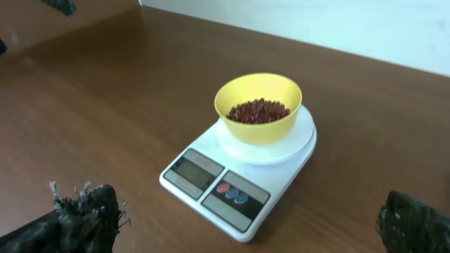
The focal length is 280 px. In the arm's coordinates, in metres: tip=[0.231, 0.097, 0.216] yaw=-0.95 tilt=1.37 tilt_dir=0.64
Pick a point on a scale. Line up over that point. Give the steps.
Scale: at (230, 176)
Where the gripper would land: below the image
Gap right in the image ≈ -0.046 m
Gap up in the image ≈ 0.174 m
Image right, in the arm's axes = (cos(yaw), sin(yaw)) = (cos(-0.95), sin(-0.95)) = (0.582, -0.813)
Image up, in the arm's axes = (-sin(yaw), cos(yaw)) = (0.813, 0.582)
Move = gap right × image right + gap up × image up = -0.046 × (0.582, -0.813) + 0.174 × (0.813, 0.582) = (0.115, 0.139) m
Goal = tip + move = (0.231, 0.097) + (0.115, 0.139) = (0.346, 0.236) m
Length of the move = √(0.115² + 0.139²) = 0.180 m
Lined up already (within 0.02 m)? 0.180 ≥ 0.02, so no
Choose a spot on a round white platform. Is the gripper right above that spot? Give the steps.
Round white platform: at (271, 153)
Where the gripper would land: below the image
Gap right in the image ≈ 0.008 m
Gap up in the image ≈ 0.196 m
Image right, in the arm's axes = (cos(yaw), sin(yaw)) = (cos(-0.95), sin(-0.95)) = (0.582, -0.813)
Image up, in the arm's axes = (-sin(yaw), cos(yaw)) = (0.813, 0.582)
Move = gap right × image right + gap up × image up = 0.008 × (0.582, -0.813) + 0.196 × (0.813, 0.582) = (0.164, 0.108) m
Goal = tip + move = (0.231, 0.097) + (0.164, 0.108) = (0.395, 0.205) m
Length of the move = √(0.164² + 0.108²) = 0.196 m
Lined up (within 0.02 m)? 0.196 ≥ 0.02, so no
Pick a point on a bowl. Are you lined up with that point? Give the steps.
Bowl: at (274, 87)
Where the gripper would land: below the image
Gap right in the image ≈ 0.017 m
Gap up in the image ≈ 0.302 m
Image right, in the arm's axes = (cos(yaw), sin(yaw)) = (cos(-0.95), sin(-0.95)) = (0.582, -0.813)
Image up, in the arm's axes = (-sin(yaw), cos(yaw)) = (0.813, 0.582)
Move = gap right × image right + gap up × image up = 0.017 × (0.582, -0.813) + 0.302 × (0.813, 0.582) = (0.255, 0.162) m
Goal = tip + move = (0.231, 0.097) + (0.255, 0.162) = (0.486, 0.259) m
Length of the move = √(0.255² + 0.162²) = 0.302 m
Lined up (within 0.02 m)? 0.302 ≥ 0.02, so no
